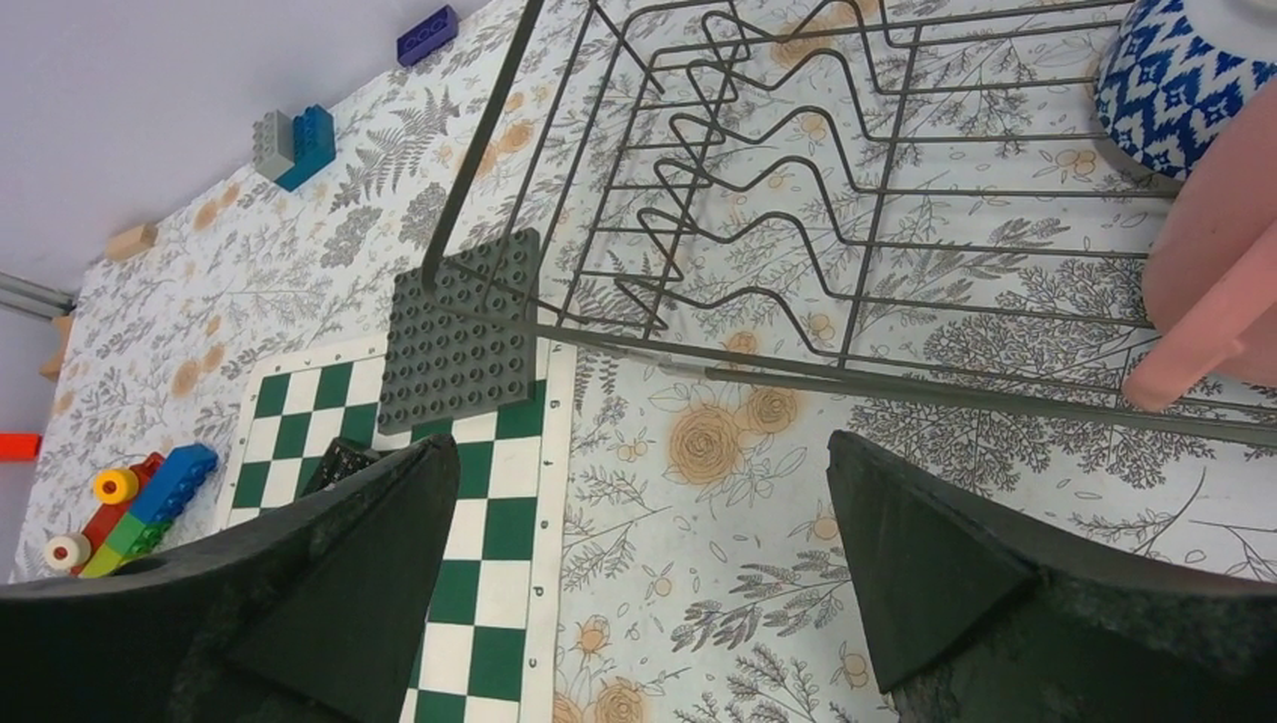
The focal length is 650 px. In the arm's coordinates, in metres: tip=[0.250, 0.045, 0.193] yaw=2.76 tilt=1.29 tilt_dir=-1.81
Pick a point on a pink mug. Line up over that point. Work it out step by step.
Pink mug: at (1220, 256)
Spot straight below the gripper: (826, 539)
Offset right in the image ≈ 0.146 m
Offset up in the image ≈ 0.066 m
Image right, in the arm's axes = (cos(yaw), sin(yaw)) = (cos(2.76), sin(2.76)) = (-0.928, 0.372)
Image up, in the arm's axes = (-sin(yaw), cos(yaw)) = (-0.372, -0.928)
Move = offset right * image right + offset up * image up = 0.146 * (-0.928, 0.372) + 0.066 * (-0.372, -0.928) = (-0.160, -0.007) m
New position = tip + move = (0.250, 0.045) + (-0.160, -0.007) = (0.090, 0.038) m
Length of the move = sqrt((-0.160)^2 + (-0.007)^2) = 0.160 m
Lined up already (within 0.02 m)? 0.160 >= 0.02, so no
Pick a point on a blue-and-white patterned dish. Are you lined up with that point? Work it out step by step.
Blue-and-white patterned dish: at (1176, 76)
Spot straight below the gripper: (826, 539)
Offset right in the image ≈ 0.164 m
Offset up in the image ≈ 0.157 m
Image right, in the arm's axes = (cos(yaw), sin(yaw)) = (cos(2.76), sin(2.76)) = (-0.928, 0.372)
Image up, in the arm's axes = (-sin(yaw), cos(yaw)) = (-0.372, -0.928)
Move = offset right * image right + offset up * image up = 0.164 * (-0.928, 0.372) + 0.157 * (-0.372, -0.928) = (-0.211, -0.085) m
New position = tip + move = (0.250, 0.045) + (-0.211, -0.085) = (0.039, -0.040) m
Length of the move = sqrt((-0.211)^2 + (-0.085)^2) = 0.227 m
Lined up (within 0.02 m)? 0.227 >= 0.02, so no
